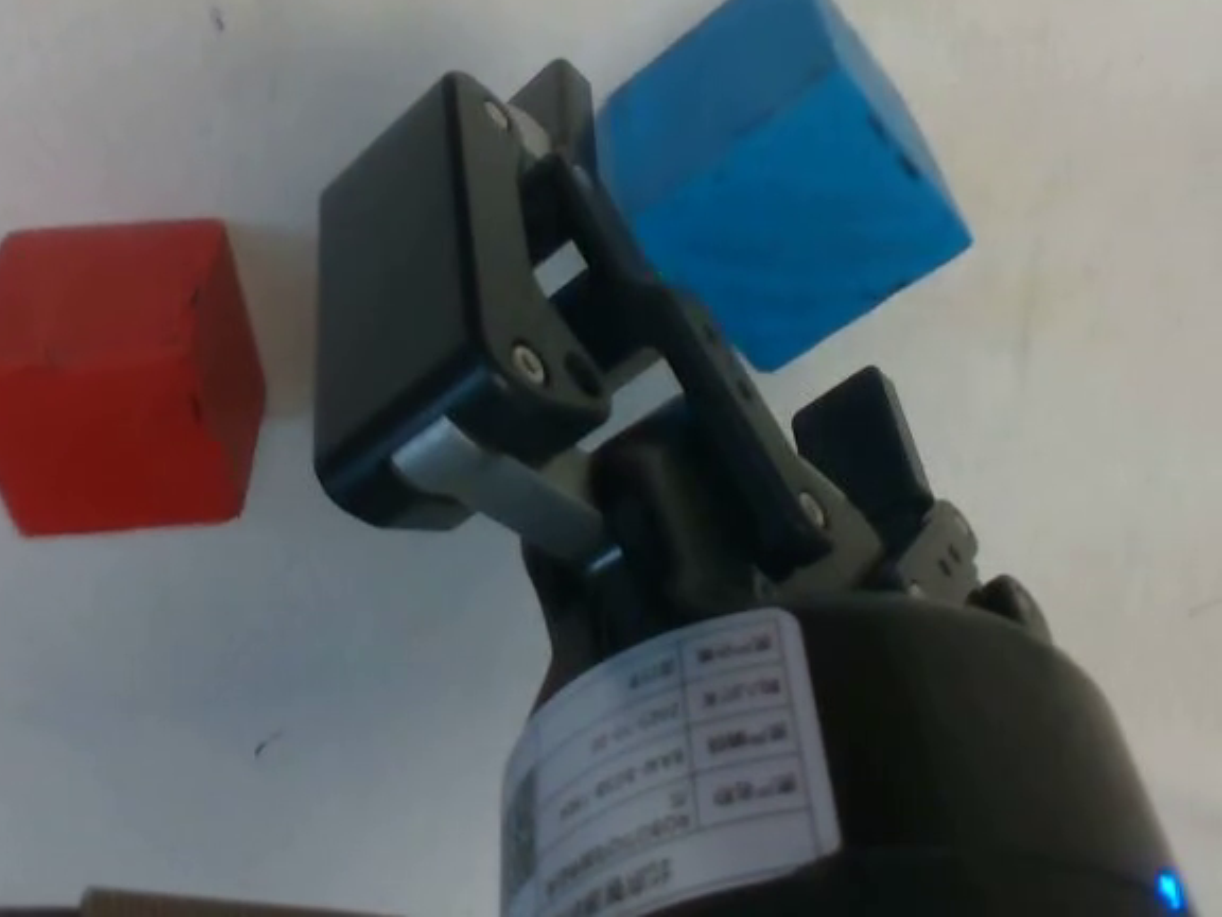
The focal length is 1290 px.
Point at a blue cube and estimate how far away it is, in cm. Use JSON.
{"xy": [771, 172], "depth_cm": 23.2}
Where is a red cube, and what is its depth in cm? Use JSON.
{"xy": [102, 364], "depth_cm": 25.8}
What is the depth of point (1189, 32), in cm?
27.4
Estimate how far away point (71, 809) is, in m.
0.447
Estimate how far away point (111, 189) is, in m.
0.289
